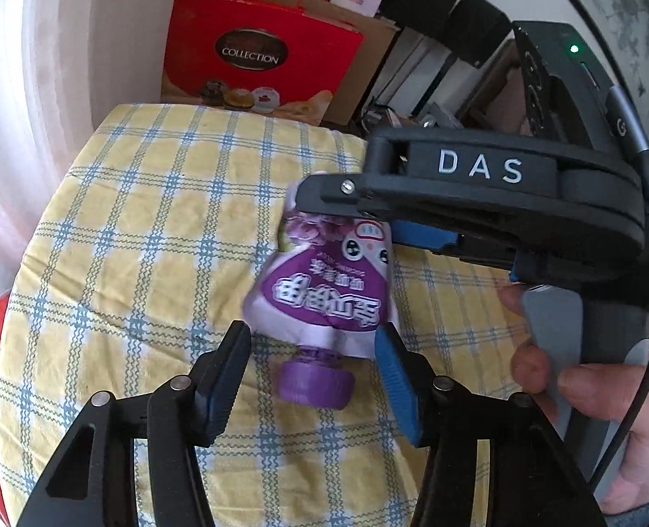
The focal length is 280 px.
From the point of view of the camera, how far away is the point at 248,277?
0.14 m

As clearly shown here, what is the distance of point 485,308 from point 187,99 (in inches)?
20.60

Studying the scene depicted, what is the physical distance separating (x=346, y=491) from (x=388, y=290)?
10.1 centimetres

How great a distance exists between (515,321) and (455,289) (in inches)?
3.23

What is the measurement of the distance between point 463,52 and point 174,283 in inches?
35.24

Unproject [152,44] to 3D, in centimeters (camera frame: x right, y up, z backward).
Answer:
(-19.2, 24.8, -20.4)

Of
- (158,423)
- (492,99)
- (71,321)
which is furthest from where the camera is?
(492,99)

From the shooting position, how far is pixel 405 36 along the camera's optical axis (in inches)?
26.50

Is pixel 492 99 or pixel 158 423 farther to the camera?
pixel 492 99

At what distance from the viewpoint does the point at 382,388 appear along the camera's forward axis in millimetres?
133

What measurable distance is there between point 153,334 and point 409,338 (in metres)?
0.14

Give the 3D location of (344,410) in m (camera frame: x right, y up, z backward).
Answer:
(0.010, -0.069, -0.121)

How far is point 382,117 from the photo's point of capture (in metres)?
0.60

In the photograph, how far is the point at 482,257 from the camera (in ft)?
0.46

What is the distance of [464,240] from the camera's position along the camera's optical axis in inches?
5.62

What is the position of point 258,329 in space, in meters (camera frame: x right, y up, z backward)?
(-0.029, -0.029, -0.121)

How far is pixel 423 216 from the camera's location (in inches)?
3.08

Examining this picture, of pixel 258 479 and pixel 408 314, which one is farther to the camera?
pixel 408 314

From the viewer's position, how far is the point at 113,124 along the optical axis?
15.3 cm

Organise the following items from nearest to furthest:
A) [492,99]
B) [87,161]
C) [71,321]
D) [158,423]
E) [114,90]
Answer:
1. [158,423]
2. [71,321]
3. [87,161]
4. [114,90]
5. [492,99]

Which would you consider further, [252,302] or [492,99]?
[492,99]

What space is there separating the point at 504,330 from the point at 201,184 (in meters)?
0.25

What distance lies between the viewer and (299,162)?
0.642ft
